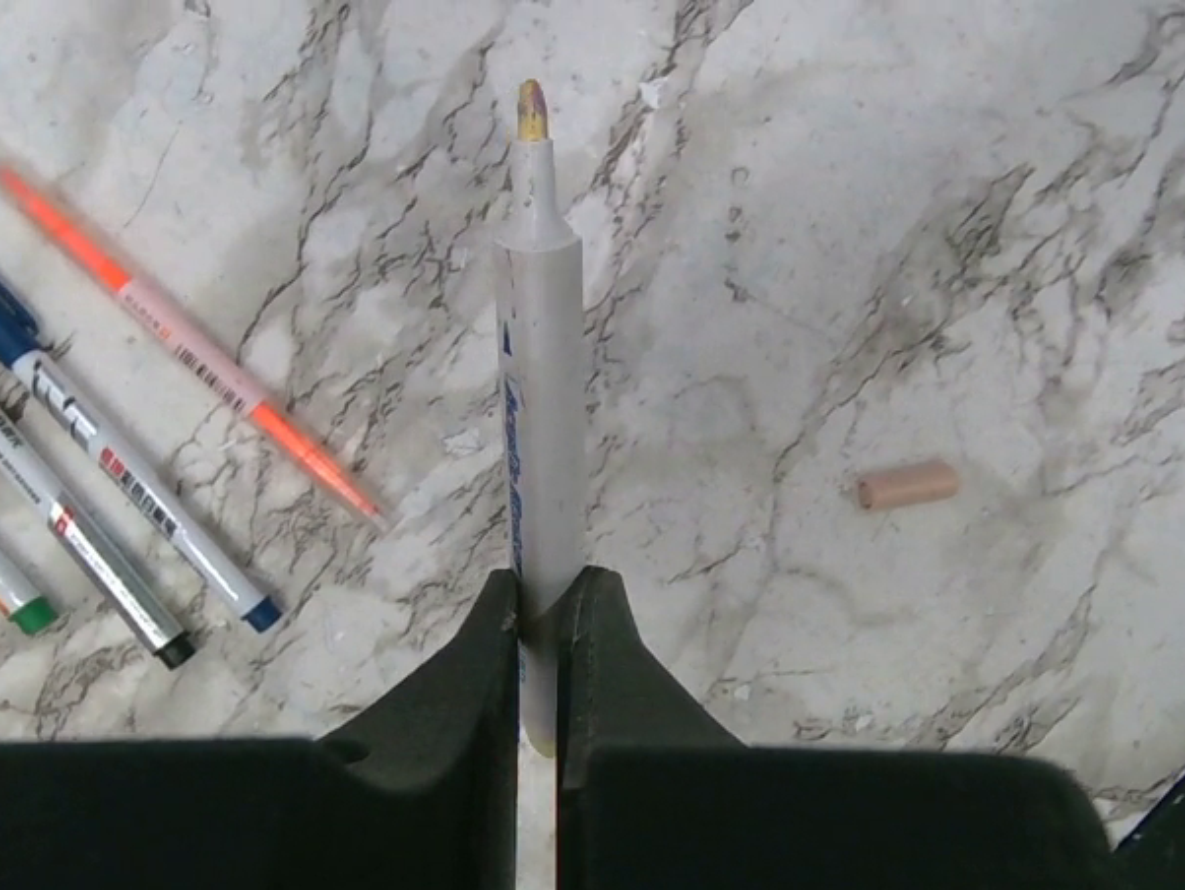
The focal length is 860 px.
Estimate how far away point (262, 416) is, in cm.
24.8
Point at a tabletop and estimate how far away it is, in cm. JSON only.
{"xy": [1093, 237], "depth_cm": 29.0}
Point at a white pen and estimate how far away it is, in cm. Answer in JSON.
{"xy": [544, 394], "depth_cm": 12.6}
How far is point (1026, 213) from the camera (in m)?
0.286
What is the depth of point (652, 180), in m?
0.266
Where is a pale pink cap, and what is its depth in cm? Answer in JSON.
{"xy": [906, 485], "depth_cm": 28.3}
